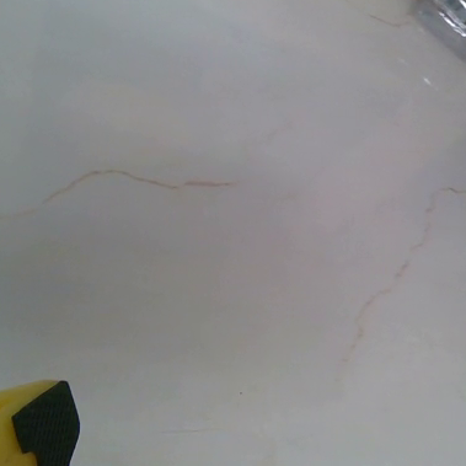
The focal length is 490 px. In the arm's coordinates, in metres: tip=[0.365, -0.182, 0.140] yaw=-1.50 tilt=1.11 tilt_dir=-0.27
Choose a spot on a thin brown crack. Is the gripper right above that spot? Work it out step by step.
Thin brown crack: pixel (73, 185)
Going straight down, the gripper lands at: (136, 462)
Offset right in the image ≈ -0.047 m
Offset up in the image ≈ 0.109 m
Image right, in the arm's axes = (cos(yaw), sin(yaw)) = (cos(-1.50), sin(-1.50)) = (0.071, -0.997)
Image up, in the arm's axes = (-sin(yaw), cos(yaw)) = (0.997, 0.071)
Move = offset right · image right + offset up · image up = -0.047 · (0.071, -0.997) + 0.109 · (0.997, 0.071) = (0.105, 0.055) m
Target = tip + move = (0.365, -0.182) + (0.105, 0.055) = (0.470, -0.127) m
Length of the move = √(0.105² + 0.055²) = 0.119 m
Lined up (within 0.02 m)? 0.119 ≥ 0.02, so no
